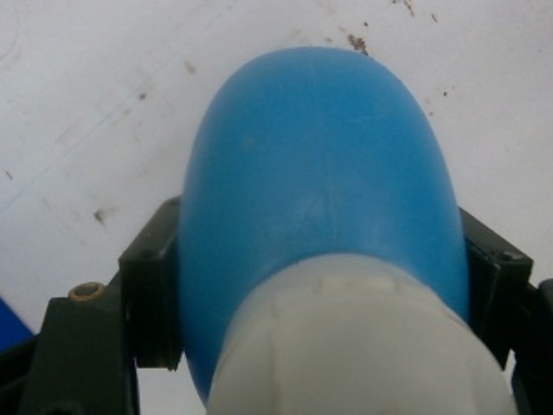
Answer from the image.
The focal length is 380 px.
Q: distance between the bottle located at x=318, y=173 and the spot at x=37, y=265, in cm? 22.2 cm
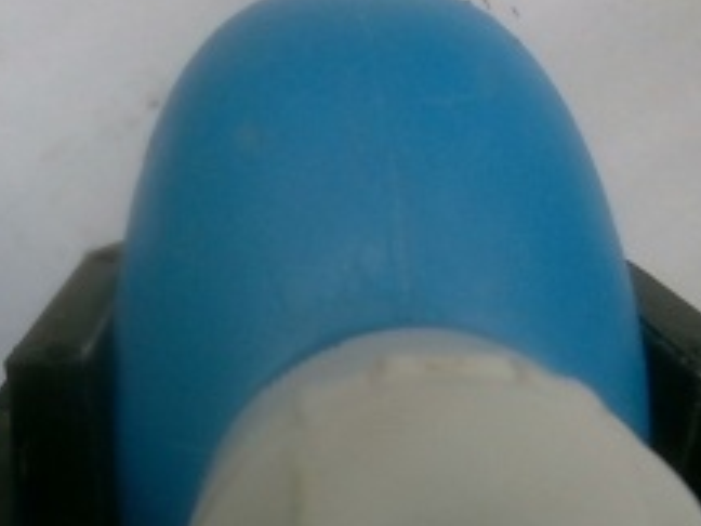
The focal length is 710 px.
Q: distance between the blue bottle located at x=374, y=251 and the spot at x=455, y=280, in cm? 0.9 cm
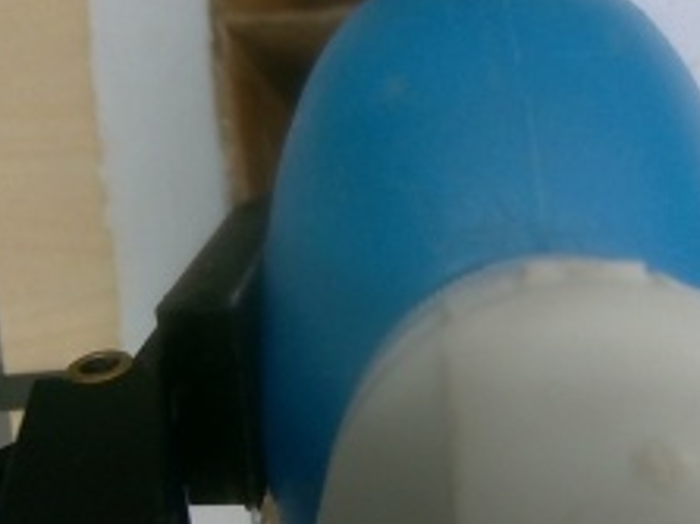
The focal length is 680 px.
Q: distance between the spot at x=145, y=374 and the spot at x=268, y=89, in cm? 15.0 cm
